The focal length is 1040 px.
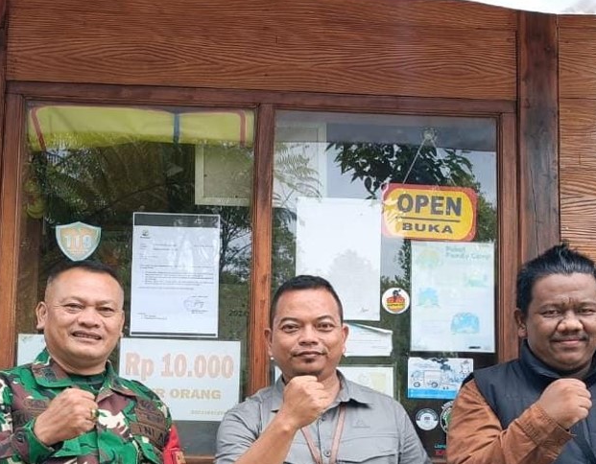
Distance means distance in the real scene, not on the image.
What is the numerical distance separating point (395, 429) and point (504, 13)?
177 cm

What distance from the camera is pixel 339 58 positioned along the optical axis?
4072mm

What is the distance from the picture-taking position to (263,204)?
3984 mm

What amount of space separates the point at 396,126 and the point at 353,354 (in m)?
0.92

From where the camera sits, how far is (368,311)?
397 cm

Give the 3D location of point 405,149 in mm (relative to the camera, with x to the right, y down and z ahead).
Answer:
(422, -324, 4110)

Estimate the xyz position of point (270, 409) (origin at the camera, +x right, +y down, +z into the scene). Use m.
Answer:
(-0.09, 0.57, 3.31)

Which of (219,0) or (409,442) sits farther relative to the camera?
(219,0)

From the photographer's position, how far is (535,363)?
10.6 feet

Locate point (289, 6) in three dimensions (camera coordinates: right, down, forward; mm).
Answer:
(-34, -875, 4096)

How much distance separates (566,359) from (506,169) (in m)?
1.09

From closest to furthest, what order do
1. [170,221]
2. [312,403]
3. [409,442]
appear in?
[312,403], [409,442], [170,221]

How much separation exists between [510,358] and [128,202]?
1.58m

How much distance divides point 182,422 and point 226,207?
0.84m

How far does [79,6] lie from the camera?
4026 millimetres

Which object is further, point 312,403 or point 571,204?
point 571,204

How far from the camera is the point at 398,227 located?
406cm

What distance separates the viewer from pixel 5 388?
10.3ft

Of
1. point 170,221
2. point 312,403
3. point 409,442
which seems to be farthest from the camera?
point 170,221

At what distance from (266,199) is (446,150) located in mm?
745

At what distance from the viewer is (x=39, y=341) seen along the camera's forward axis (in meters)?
3.83

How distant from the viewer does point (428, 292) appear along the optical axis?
399 cm
